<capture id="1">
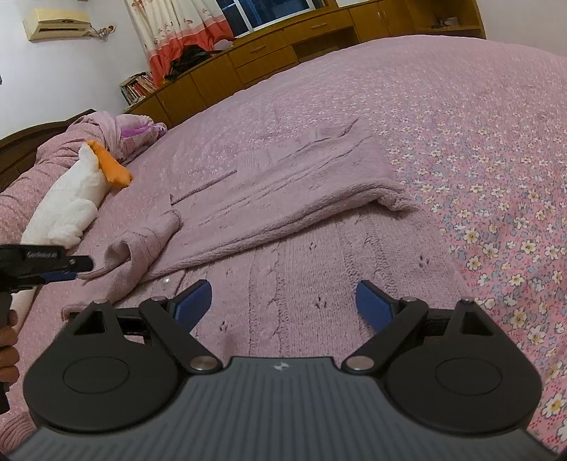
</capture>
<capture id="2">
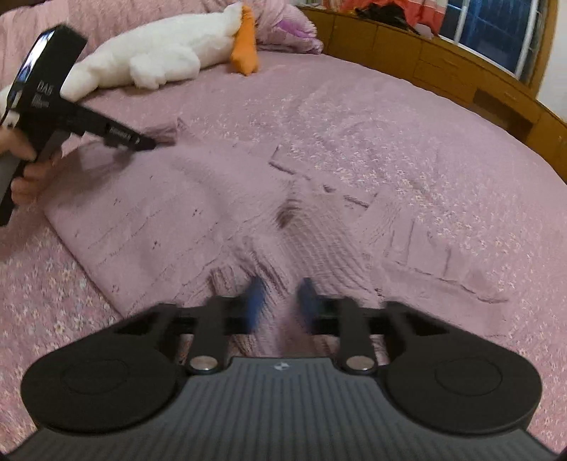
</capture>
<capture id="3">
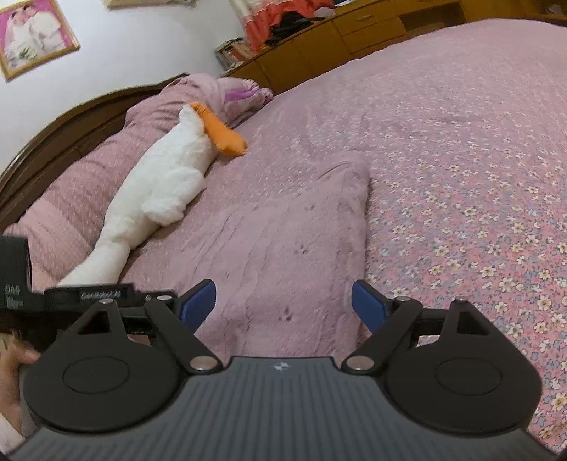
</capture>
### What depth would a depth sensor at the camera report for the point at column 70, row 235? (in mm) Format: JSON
{"answer_mm": 557}

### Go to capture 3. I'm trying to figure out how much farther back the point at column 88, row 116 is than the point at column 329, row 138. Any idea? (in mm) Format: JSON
{"answer_mm": 565}

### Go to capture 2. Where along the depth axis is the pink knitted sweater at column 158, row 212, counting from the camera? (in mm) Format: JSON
{"answer_mm": 215}

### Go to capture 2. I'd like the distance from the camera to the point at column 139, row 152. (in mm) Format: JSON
{"answer_mm": 273}

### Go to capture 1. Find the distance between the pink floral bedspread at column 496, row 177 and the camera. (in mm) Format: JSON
{"answer_mm": 168}

